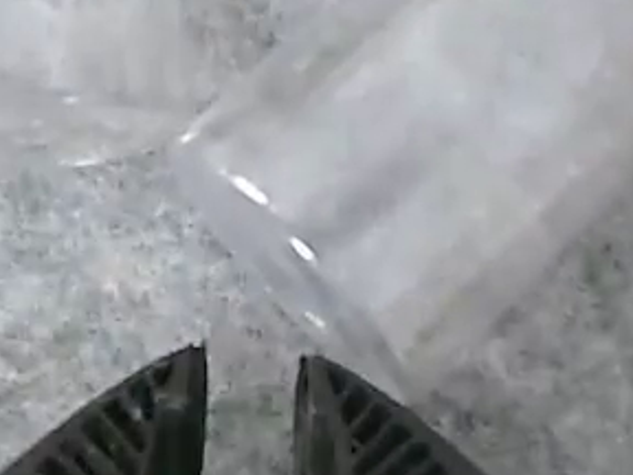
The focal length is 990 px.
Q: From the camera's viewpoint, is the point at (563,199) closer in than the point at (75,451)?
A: no
